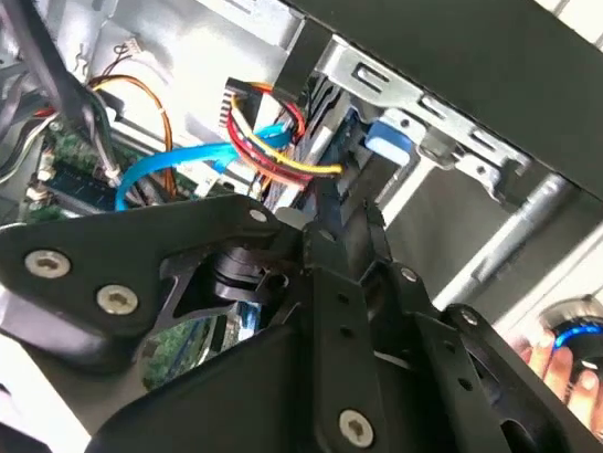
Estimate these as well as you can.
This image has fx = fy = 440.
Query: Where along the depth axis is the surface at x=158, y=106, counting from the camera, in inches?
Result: Roughly 11.6 inches.
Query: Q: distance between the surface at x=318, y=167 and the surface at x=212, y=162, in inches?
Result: Roughly 5.2 inches.
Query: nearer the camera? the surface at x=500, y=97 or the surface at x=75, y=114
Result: The surface at x=500, y=97.
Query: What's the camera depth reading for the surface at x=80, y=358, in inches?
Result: Roughly 2.6 inches.
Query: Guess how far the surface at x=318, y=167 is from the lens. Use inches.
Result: Roughly 6.7 inches.
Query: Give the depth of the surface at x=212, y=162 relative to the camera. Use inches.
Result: Roughly 11.3 inches.
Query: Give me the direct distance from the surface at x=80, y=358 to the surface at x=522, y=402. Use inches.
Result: Roughly 3.5 inches.
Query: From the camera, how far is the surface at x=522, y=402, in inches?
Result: Roughly 3.7 inches.
